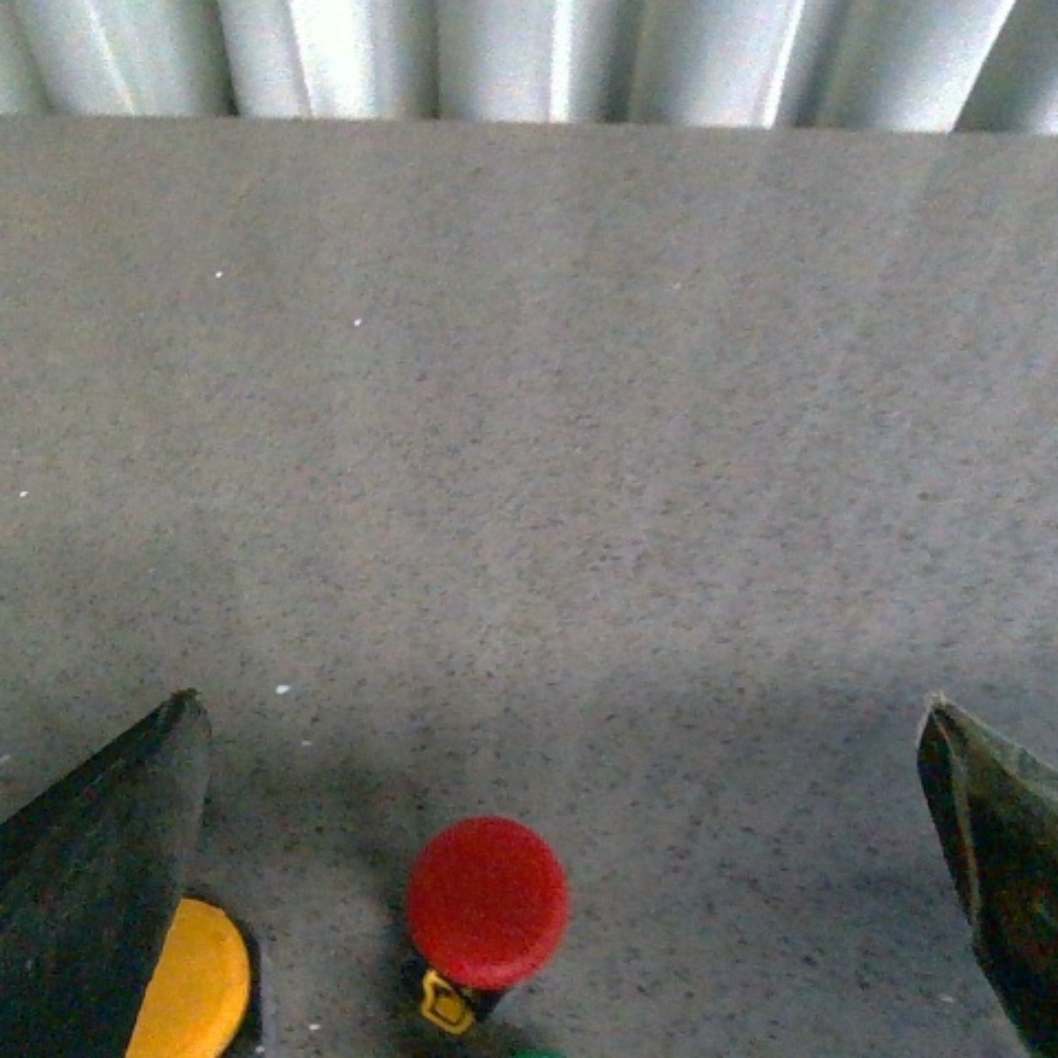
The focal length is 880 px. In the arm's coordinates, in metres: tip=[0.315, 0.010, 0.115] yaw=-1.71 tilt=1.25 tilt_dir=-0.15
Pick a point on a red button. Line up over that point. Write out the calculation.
Red button: pixel (488, 898)
Where the gripper would land: (487, 997)
Error right in the image ≈ -0.001 m
Error up in the image ≈ 0.020 m
Image right, in the arm's axes = (cos(yaw), sin(yaw)) = (cos(-1.71), sin(-1.71)) = (-0.139, -0.990)
Image up, in the arm's axes = (-sin(yaw), cos(yaw)) = (0.990, -0.139)
Move = error right × image right + error up × image up = -0.001 × (-0.139, -0.990) + 0.020 × (0.990, -0.139) = (0.020, -0.002) m
New position = tip + move = (0.315, 0.010) + (0.020, -0.002) = (0.335, 0.008) m
Distance to move = √(0.020² + (-0.002)²) = 0.02010 m
Lined up before the move (within 0.02 m)? 0.02010 ≥ 0.02, so no
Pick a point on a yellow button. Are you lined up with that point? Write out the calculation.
Yellow button: pixel (197, 981)
Where the gripper would land: (487, 997)
Error right in the image ≈ -0.063 m
Error up in the image ≈ 0.003 m
Image right, in the arm's axes = (cos(yaw), sin(yaw)) = (cos(-1.71), sin(-1.71)) = (-0.139, -0.990)
Image up, in the arm's axes = (-sin(yaw), cos(yaw)) = (0.990, -0.139)
Move = error right × image right + error up × image up = -0.063 × (-0.139, -0.990) + 0.003 × (0.990, -0.139) = (0.012, 0.062) m
New position = tip + move = (0.315, 0.010) + (0.012, 0.062) = (0.327, 0.072) m
Distance to move = √(0.012² + 0.062²) = 0.063 m
Lined up (within 0.02 m)? 0.063 ≥ 0.02, so no
